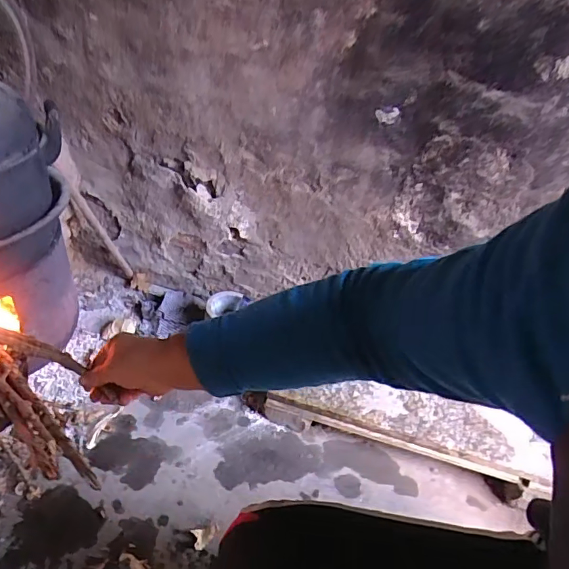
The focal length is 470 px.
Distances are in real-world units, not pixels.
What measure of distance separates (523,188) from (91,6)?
0.783m

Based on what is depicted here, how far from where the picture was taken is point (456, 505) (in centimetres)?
84.8

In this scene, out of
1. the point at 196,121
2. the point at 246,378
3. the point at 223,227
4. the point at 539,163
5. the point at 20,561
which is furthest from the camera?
the point at 223,227

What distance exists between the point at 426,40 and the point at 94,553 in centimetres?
91.2

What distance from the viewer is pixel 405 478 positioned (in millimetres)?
872

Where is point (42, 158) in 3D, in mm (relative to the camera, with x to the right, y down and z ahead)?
(-358, -184, 658)

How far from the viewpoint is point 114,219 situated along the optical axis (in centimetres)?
109.2

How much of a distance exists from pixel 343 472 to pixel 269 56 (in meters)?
0.723

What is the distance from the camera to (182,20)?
0.795 meters

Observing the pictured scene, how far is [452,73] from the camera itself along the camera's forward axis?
0.750 m

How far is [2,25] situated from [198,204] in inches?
19.54

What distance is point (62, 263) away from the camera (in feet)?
2.522

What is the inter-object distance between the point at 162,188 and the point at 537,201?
2.230 feet

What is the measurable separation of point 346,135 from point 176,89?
31.7 centimetres

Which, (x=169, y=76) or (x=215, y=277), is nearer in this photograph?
(x=169, y=76)

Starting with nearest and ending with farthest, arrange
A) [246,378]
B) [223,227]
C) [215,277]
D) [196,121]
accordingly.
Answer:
[246,378] → [196,121] → [223,227] → [215,277]

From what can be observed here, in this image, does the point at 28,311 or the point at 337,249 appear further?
the point at 337,249

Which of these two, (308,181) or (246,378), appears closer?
(246,378)

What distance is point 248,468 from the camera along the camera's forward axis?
833 millimetres

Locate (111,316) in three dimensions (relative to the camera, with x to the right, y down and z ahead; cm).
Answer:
(-43.4, 8.1, 110.2)

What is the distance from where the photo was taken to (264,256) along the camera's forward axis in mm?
1030

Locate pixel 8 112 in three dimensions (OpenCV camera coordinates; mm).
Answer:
(-363, -223, 584)

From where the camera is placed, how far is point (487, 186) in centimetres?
83.2
